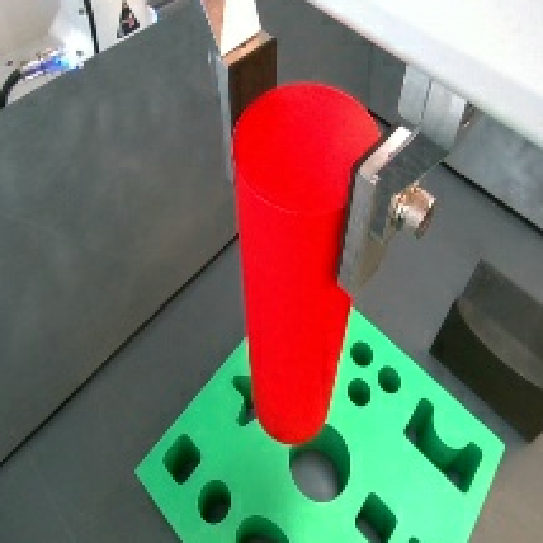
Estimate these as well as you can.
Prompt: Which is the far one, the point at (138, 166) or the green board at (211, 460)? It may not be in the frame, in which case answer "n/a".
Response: the point at (138, 166)

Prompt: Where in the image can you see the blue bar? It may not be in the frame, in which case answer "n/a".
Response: n/a

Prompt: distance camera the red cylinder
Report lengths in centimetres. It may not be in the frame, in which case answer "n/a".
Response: ~15.4 centimetres

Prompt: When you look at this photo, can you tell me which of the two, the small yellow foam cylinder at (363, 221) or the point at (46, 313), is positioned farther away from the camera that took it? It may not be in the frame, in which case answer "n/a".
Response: n/a

